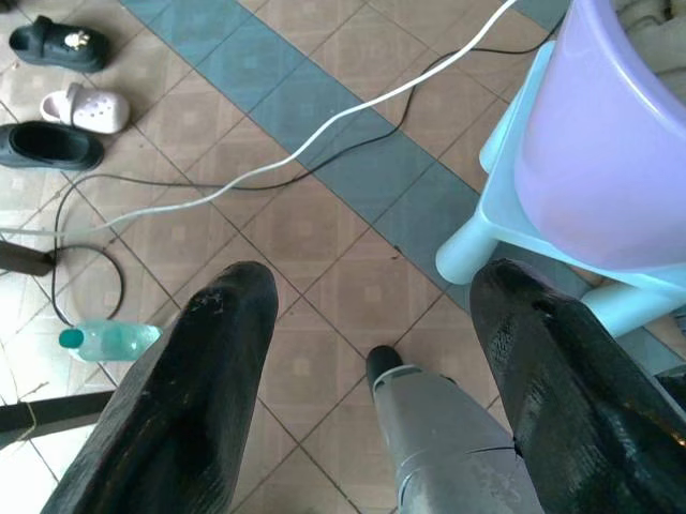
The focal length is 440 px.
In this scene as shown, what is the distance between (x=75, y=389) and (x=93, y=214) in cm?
34.6

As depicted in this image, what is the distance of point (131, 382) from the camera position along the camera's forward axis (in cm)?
6.4

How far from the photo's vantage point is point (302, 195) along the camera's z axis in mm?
842

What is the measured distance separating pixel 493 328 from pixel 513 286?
10 mm

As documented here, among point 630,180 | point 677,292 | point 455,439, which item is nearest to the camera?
point 455,439

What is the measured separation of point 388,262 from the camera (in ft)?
2.60

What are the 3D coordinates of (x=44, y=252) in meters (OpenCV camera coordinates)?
(-0.614, -0.014, 0.881)

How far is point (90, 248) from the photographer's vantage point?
87.2 centimetres

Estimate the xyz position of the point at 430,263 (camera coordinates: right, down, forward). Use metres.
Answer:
(0.156, 0.009, 0.782)

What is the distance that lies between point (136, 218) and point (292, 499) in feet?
1.99

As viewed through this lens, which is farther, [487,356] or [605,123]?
[605,123]

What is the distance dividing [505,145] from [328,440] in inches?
21.41

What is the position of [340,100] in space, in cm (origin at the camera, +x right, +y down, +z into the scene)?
(-0.8, -32.3, 87.5)

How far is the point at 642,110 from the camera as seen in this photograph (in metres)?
0.23

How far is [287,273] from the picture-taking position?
0.81 m

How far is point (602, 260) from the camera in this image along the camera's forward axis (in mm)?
421

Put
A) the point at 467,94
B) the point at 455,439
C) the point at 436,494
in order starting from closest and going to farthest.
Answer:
the point at 436,494
the point at 455,439
the point at 467,94

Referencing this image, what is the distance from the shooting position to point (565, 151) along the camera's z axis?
0.33 m

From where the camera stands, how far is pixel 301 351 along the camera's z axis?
77.7cm

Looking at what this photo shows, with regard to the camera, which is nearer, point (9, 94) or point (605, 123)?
point (605, 123)

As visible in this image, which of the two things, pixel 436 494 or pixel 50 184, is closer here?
pixel 436 494

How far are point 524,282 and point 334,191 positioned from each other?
0.77 m

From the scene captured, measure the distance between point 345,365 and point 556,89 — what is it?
1.877 feet
